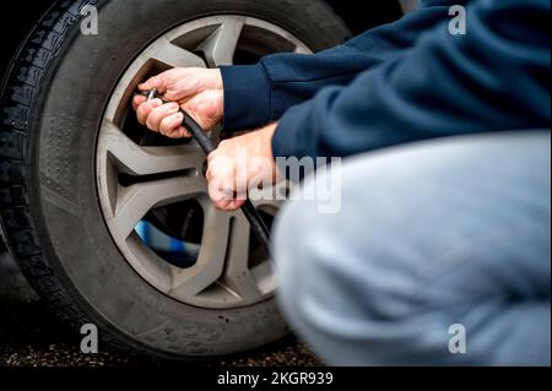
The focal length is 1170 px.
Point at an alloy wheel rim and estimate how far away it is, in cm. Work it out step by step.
Location: (184, 172)
Edge pixels: (184, 302), (187, 22)
Span in the image = √((187 − 184)² + (302 − 22)²) = 280 px
Actual span ≈ 45.0 cm
Distance from the camera = focal length × actual span ÷ span in the image = 1170 × 45.0 ÷ 280 = 188.0 cm
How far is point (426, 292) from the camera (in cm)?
125.8
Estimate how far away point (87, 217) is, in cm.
180.1
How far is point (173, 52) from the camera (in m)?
1.83
